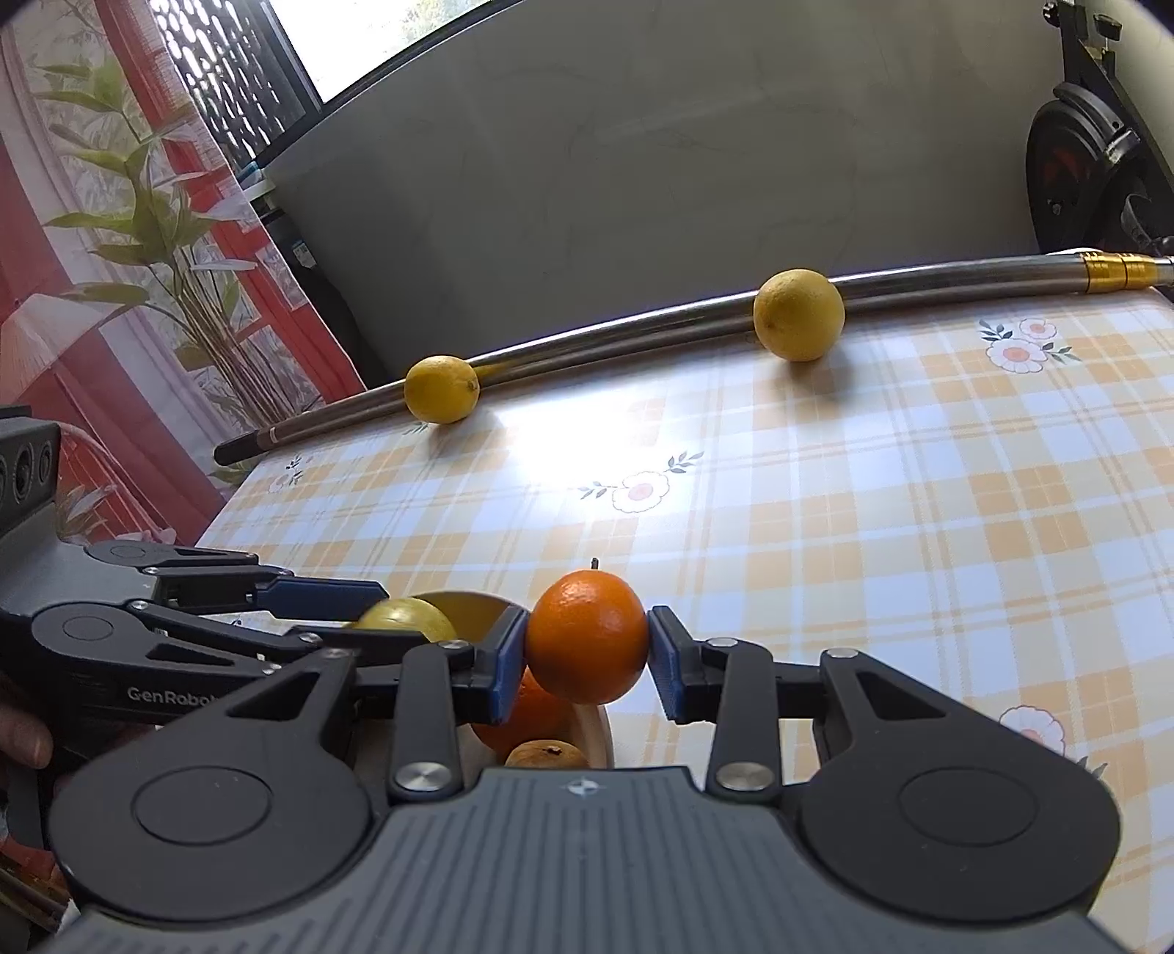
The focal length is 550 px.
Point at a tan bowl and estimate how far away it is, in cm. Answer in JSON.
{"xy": [470, 614], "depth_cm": 23.6}
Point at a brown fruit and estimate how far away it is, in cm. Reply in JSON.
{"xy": [544, 753], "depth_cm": 16.5}
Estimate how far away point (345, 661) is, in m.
0.087
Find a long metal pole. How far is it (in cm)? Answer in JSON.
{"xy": [915, 293], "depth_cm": 30.1}
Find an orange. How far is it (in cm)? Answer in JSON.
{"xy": [588, 624], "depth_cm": 12.5}
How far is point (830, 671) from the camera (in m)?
0.080
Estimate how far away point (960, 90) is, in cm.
76.6
